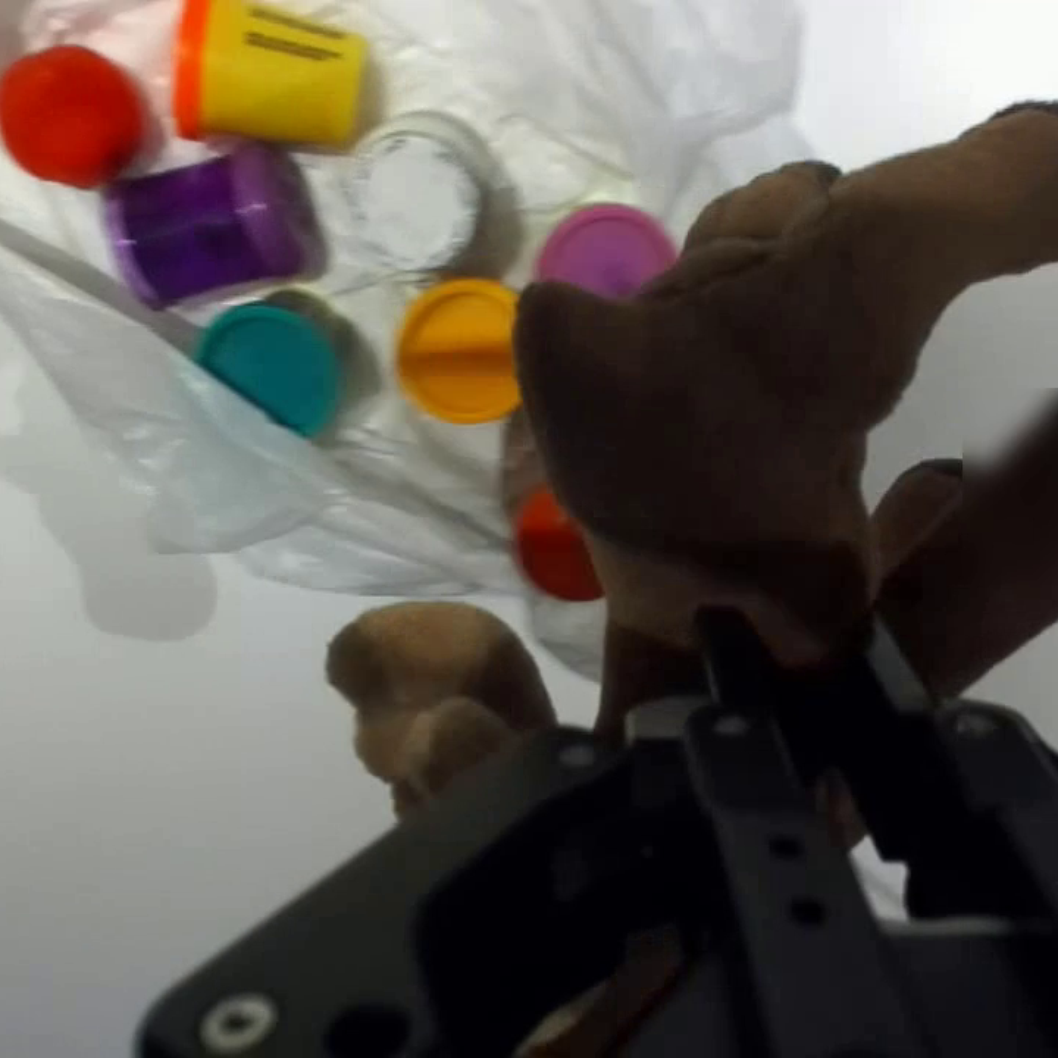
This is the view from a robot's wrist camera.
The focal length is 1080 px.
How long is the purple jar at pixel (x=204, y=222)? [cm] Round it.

7 cm

